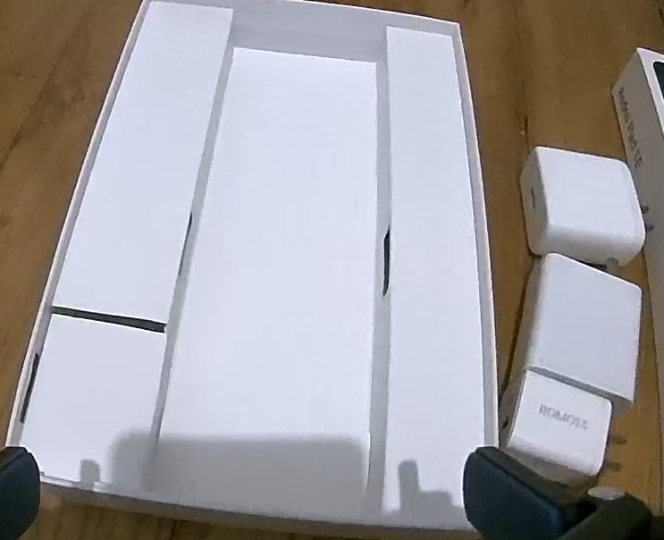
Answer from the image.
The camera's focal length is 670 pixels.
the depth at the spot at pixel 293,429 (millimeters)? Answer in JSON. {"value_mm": 256}
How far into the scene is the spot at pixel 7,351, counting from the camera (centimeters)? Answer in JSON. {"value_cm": 25.8}
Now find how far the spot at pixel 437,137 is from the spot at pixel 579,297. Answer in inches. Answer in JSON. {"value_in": 3.8}
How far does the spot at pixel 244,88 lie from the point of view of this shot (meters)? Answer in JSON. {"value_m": 0.345}
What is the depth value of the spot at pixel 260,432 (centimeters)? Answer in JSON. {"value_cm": 25.3}
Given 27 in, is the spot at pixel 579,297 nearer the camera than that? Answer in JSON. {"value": true}
